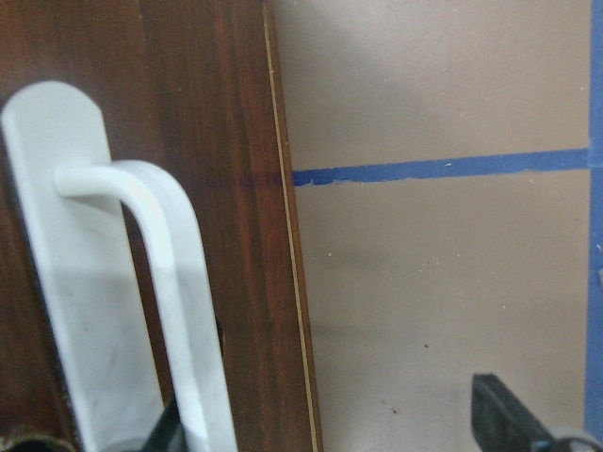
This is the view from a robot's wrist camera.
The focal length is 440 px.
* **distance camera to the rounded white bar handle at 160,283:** 4.4 inches.
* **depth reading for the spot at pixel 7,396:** 4.0 inches.
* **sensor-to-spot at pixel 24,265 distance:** 4.2 inches.
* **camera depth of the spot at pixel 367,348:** 10.8 inches.
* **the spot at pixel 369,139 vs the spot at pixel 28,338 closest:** The spot at pixel 28,338.
